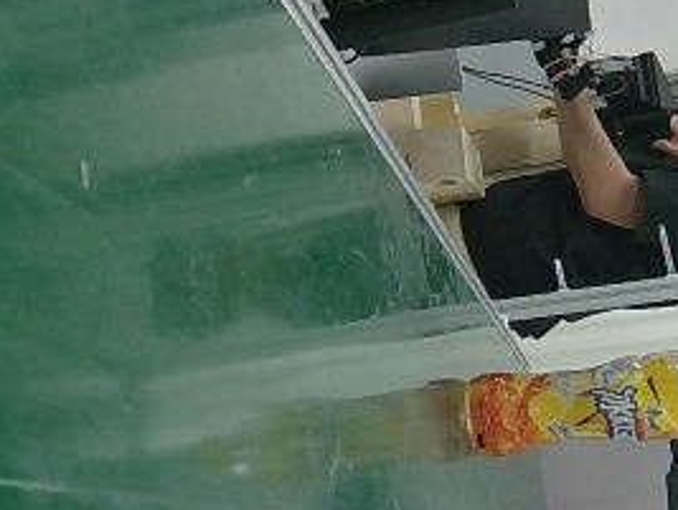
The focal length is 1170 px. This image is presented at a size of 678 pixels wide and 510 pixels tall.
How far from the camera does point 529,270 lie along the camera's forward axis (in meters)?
2.014

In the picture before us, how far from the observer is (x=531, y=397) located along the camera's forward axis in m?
1.015

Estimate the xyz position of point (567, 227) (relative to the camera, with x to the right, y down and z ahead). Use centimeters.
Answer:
(39.2, -4.8, 199.6)

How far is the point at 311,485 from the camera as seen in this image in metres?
0.447

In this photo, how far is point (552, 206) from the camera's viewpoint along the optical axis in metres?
2.033

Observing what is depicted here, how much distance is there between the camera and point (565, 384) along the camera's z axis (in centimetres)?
103.1

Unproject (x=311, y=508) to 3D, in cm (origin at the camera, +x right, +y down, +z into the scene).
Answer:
(-1.1, 9.7, 44.3)

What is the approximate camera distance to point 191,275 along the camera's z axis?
0.351 m

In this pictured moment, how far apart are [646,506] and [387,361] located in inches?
47.01

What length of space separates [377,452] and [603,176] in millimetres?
1457

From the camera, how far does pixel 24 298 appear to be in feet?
0.813

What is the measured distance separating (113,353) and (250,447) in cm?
10.3

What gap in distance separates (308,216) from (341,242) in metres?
0.069

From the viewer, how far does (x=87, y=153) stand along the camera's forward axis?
29.0cm

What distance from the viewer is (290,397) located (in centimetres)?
43.5

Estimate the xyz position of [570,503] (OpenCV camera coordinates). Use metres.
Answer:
(0.351, 0.378, 1.747)
